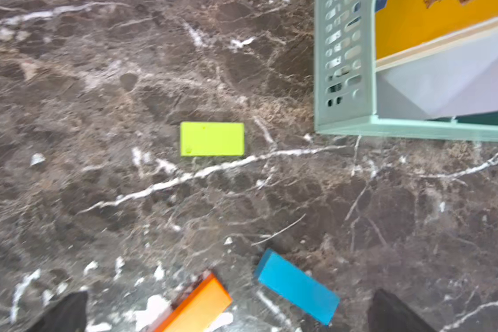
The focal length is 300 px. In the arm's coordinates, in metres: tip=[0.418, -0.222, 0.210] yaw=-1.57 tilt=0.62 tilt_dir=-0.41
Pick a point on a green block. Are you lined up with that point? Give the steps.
Green block: at (212, 139)
Going straight down, the gripper lands at: (171, 217)
Error right in the picture ≈ 0.035 m
Error up in the picture ≈ 0.070 m
Picture right, in the arm's axes = (cos(yaw), sin(yaw)) = (cos(-1.57), sin(-1.57)) = (0.001, -1.000)
Picture up, in the arm's axes = (-sin(yaw), cos(yaw)) = (1.000, 0.001)
Move = error right × picture right + error up × picture up = 0.035 × (0.001, -1.000) + 0.070 × (1.000, 0.001) = (0.070, -0.035) m
Goal = tip + move = (0.418, -0.222) + (0.070, -0.035) = (0.488, -0.257) m
Length of the move = √(0.070² + (-0.035)²) = 0.078 m
Lined up (within 0.02 m)? 0.078 ≥ 0.02, so no
